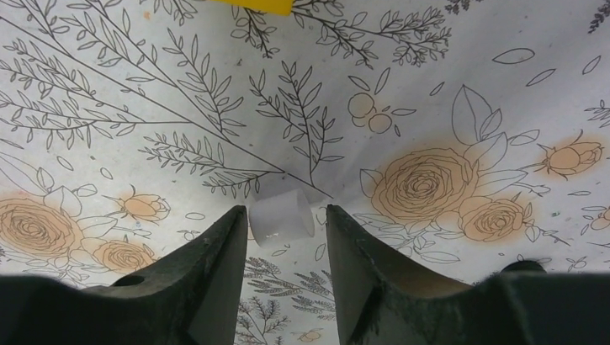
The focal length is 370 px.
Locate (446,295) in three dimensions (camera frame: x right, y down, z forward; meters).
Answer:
(0.016, 0.014, 0.043)

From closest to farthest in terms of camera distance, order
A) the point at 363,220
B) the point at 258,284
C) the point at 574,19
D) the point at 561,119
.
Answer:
the point at 574,19 < the point at 561,119 < the point at 363,220 < the point at 258,284

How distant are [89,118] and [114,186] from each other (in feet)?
0.105

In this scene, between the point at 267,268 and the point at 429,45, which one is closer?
the point at 429,45

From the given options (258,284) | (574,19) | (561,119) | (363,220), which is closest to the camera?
(574,19)

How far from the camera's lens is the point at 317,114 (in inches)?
5.01

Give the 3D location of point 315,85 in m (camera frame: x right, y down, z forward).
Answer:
(0.003, -0.029, 0.120)

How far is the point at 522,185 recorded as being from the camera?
152mm

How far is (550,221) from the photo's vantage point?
166 millimetres

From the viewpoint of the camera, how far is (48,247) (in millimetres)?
166

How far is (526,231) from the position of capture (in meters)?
0.170

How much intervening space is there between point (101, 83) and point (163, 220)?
0.065 m

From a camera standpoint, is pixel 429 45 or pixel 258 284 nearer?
pixel 429 45

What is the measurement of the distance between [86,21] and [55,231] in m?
0.103

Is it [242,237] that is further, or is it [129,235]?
[129,235]

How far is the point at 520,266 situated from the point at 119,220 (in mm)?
192

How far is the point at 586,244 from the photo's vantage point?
17.8 centimetres

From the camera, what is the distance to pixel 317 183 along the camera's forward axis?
0.147 metres

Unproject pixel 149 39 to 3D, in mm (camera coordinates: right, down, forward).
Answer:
(-48, -41, 108)

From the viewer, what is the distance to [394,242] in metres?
0.172

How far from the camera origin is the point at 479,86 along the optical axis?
12.3cm

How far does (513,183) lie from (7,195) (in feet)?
0.686

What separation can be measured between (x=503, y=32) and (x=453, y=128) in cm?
3.5
